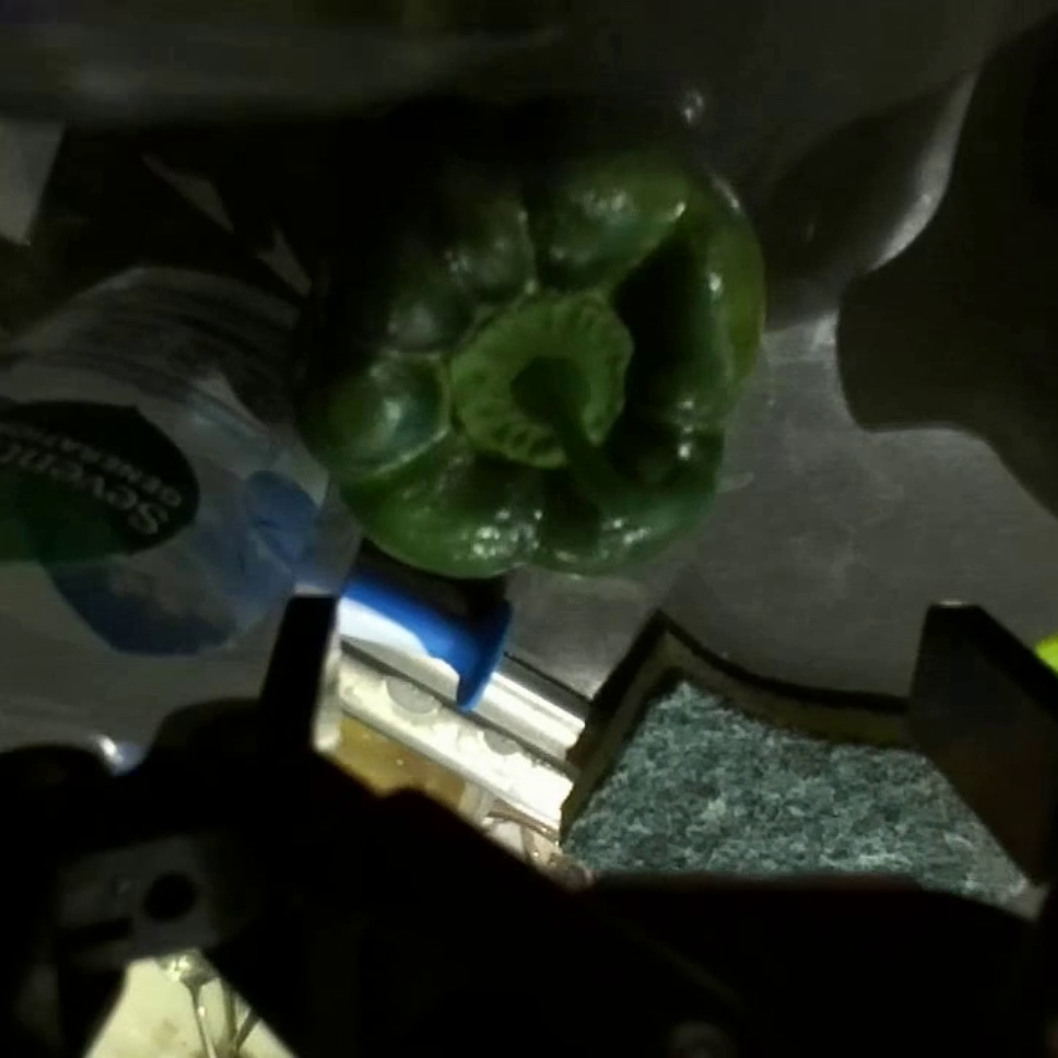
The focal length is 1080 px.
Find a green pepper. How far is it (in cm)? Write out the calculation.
Pixel: (534, 335)
Edge pixels: (301, 374), (753, 355)
Size in pixels = sqrt((753 - 301)^2 + (374 - 355)^2) = 452 px
Actual size ≈ 7.2 cm
Depth = focal length * actual size / size in pixels = 1080 * 7.2 / 452 = 17.2 cm
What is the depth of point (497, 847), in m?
0.092
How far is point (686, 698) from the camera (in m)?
0.274
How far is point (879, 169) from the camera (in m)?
0.221
